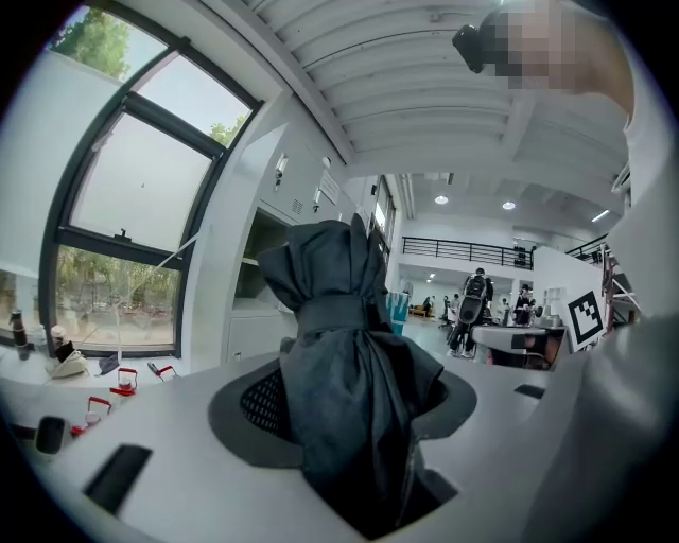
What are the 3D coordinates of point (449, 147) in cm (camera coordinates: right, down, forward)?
(120.3, -136.4, 130.7)

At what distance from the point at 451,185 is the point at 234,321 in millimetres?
6265

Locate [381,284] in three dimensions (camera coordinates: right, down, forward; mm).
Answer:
(29, 10, 110)

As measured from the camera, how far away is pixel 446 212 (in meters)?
5.594

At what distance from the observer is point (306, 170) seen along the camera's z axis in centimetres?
76.0

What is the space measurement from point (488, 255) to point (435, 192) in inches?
131.21

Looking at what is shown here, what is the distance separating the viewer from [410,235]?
6.362 m

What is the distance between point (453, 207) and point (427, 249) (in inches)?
79.28

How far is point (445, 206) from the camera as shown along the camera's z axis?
5.323 m

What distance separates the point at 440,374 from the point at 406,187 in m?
6.117

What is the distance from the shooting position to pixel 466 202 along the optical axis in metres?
4.666

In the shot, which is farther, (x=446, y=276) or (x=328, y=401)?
(x=446, y=276)

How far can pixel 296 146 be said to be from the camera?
0.666 metres

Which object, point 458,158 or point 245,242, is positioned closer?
point 245,242

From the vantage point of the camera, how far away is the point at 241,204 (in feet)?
1.936

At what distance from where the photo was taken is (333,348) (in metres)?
0.084

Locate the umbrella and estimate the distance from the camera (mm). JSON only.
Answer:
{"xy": [345, 360], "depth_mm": 81}

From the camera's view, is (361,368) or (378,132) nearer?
(361,368)
